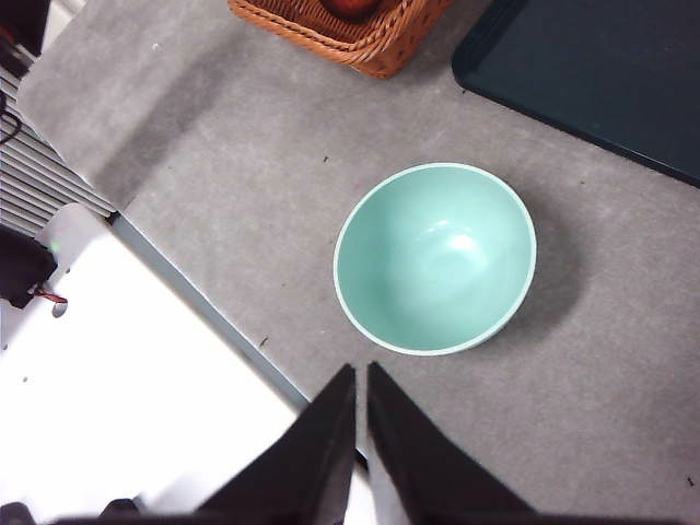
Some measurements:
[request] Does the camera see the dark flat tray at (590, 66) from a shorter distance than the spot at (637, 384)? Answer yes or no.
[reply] No.
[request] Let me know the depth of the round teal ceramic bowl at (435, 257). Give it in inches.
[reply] 13 in.
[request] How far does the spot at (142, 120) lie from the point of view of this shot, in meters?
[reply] 0.52 m.
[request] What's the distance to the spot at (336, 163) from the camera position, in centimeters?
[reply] 40 cm.
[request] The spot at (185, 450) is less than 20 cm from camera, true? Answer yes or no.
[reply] No.
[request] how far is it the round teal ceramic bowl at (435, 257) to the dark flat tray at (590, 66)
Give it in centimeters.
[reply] 17 cm.
